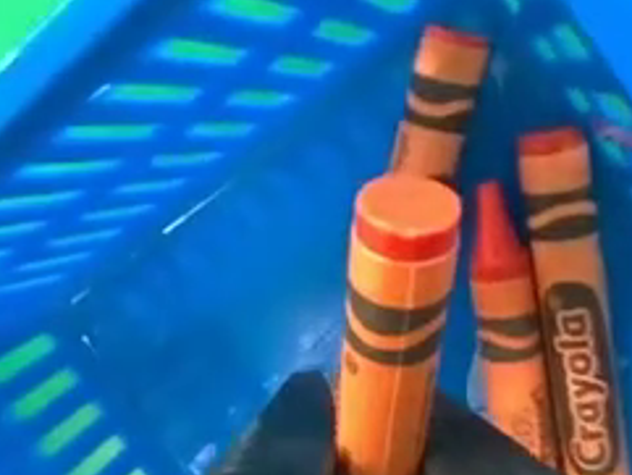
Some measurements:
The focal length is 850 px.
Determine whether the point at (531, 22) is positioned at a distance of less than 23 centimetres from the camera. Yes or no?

yes

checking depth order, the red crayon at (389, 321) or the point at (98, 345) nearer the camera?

the red crayon at (389, 321)

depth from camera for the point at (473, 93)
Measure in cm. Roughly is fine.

11 centimetres

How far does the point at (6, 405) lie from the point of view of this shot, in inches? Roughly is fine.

5 inches

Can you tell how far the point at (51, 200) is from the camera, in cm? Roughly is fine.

10 centimetres

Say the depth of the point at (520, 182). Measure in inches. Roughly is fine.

5 inches

